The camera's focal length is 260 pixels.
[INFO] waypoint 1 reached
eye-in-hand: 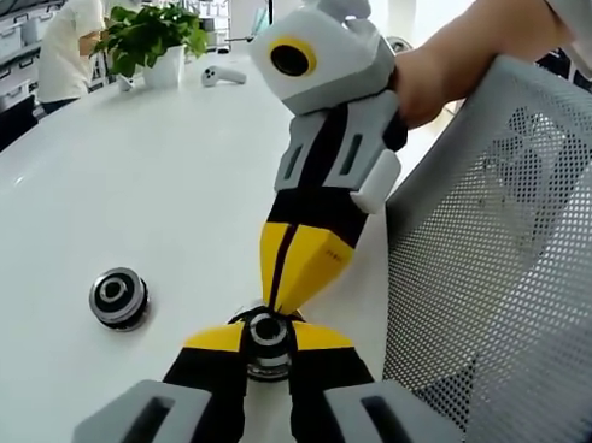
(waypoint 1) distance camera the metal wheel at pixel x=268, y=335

12.6 centimetres

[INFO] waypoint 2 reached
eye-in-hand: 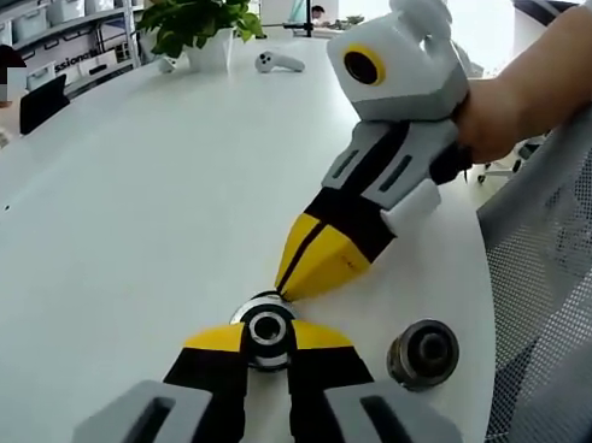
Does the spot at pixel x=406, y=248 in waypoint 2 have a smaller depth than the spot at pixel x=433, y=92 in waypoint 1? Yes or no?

no

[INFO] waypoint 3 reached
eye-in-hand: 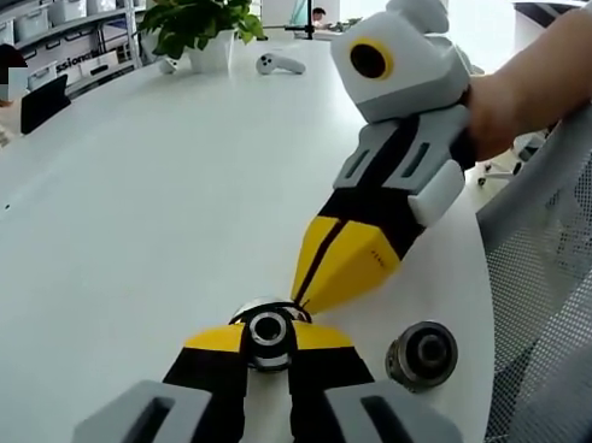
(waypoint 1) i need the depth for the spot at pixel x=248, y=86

59.1 centimetres

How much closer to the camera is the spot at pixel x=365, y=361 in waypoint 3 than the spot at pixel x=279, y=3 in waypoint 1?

358.4 centimetres

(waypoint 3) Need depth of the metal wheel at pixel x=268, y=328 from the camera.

12.5 centimetres

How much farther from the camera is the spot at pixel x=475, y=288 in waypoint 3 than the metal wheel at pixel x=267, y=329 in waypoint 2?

3.7 centimetres

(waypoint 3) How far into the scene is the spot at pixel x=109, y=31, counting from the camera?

149.8 centimetres

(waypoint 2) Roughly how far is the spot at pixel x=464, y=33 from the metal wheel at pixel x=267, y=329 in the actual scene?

552.3 centimetres

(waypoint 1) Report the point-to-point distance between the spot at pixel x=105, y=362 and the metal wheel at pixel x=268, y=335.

10.8 centimetres

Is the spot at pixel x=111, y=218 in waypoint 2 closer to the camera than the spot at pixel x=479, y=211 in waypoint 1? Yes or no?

no

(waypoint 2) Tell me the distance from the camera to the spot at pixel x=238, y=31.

60.4 centimetres

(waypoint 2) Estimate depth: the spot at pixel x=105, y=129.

35.5 centimetres

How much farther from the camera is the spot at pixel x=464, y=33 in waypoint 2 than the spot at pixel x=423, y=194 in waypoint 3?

284.4 centimetres

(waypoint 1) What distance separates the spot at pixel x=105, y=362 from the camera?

10.7 centimetres

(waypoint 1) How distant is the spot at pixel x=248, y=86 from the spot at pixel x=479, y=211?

61.5 centimetres

